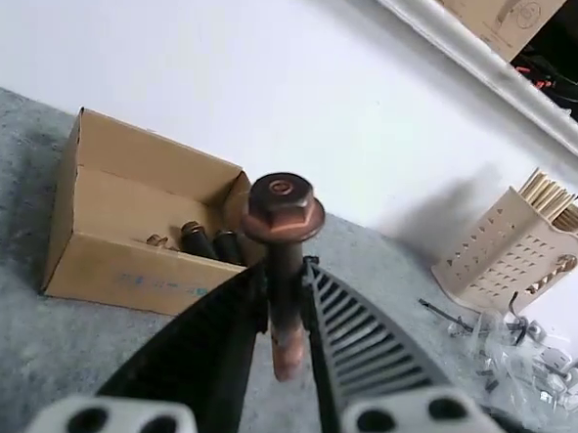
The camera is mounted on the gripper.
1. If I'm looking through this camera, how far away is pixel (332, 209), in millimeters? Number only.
593
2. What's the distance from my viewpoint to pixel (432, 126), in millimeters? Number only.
556
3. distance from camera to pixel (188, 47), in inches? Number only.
16.3
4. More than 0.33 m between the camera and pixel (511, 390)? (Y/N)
Y.
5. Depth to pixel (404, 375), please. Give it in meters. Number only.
0.086
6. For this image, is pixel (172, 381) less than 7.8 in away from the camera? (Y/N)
Y.
